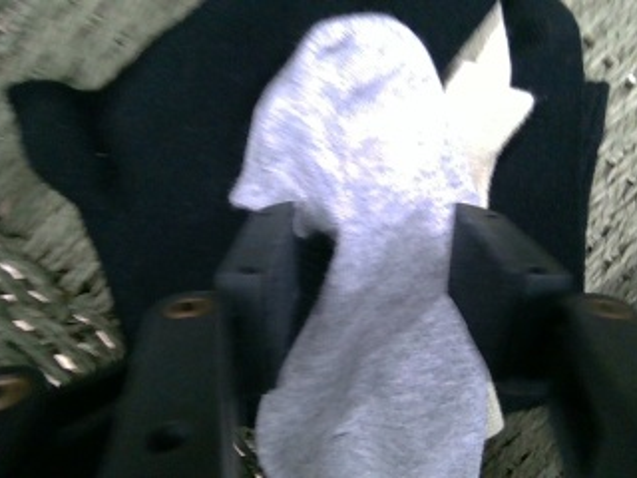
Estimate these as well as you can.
1. Camera-to-spot at pixel x=403, y=116 range? Reply in plain English.
The spot at pixel x=403, y=116 has a depth from the camera of 9.8 cm.
2. Which one's further back, the spot at pixel x=528, y=415 or the spot at pixel x=438, y=146? Reply in plain English.
Between the spot at pixel x=528, y=415 and the spot at pixel x=438, y=146, the one lying at greater depth is the spot at pixel x=528, y=415.
3. How far away from the viewer does the spot at pixel x=424, y=425 sit? Reply in plain English.
The spot at pixel x=424, y=425 appears at a camera distance of 10.5 cm.
4. which one is more distant the spot at pixel x=261, y=247 or the spot at pixel x=54, y=90
Reply in plain English.
Between the spot at pixel x=261, y=247 and the spot at pixel x=54, y=90, the more distant from the lens is the spot at pixel x=54, y=90.
5. Camera distance of the spot at pixel x=196, y=42? Reply in plain English.
The picture puts the spot at pixel x=196, y=42 at a depth of 13.8 cm.
